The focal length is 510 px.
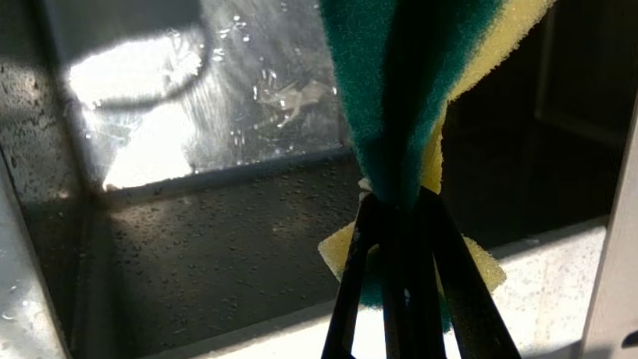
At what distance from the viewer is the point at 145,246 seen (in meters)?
0.354

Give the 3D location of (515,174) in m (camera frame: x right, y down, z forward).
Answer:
(0.176, -0.004, 0.444)

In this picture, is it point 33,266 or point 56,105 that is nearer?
point 33,266

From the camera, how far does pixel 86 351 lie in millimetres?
244

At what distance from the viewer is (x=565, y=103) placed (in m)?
0.539

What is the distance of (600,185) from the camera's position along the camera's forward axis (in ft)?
1.329

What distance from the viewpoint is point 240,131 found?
444 millimetres

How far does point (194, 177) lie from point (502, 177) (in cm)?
26.7

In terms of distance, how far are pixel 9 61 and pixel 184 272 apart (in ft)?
0.476

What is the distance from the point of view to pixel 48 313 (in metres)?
0.213

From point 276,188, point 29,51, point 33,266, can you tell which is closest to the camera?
point 33,266

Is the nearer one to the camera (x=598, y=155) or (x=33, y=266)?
(x=33, y=266)

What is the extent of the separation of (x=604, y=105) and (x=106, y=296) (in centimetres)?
47.6

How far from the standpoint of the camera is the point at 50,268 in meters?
0.230

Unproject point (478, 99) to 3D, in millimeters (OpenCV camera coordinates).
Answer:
(175, -87, 555)

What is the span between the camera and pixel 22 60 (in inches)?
11.16

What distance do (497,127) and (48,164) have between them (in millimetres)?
448

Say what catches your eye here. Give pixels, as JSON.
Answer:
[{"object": "yellow-and-green sponge", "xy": [403, 39]}]
